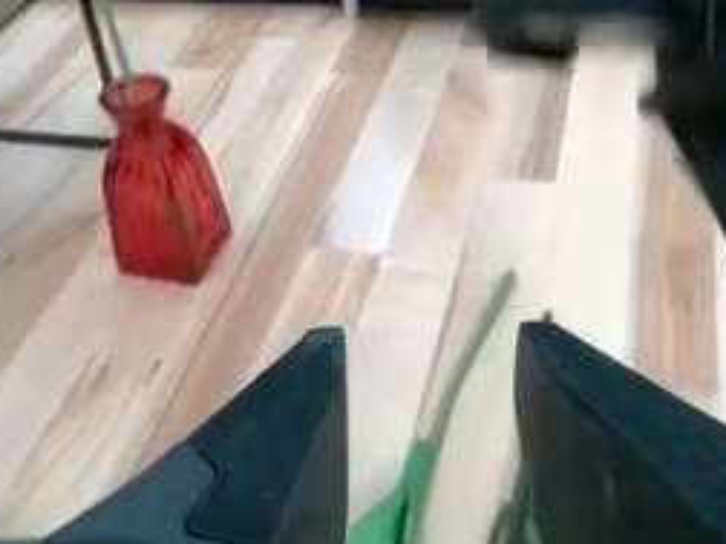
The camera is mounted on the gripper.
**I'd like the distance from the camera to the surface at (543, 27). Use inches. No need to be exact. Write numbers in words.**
Eleven inches.

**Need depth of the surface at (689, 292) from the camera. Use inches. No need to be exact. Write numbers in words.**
Nineteen inches.

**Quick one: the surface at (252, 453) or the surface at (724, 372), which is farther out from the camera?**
The surface at (724, 372).

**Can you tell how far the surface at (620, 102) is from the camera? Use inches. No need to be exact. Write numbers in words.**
Twenty-four inches.

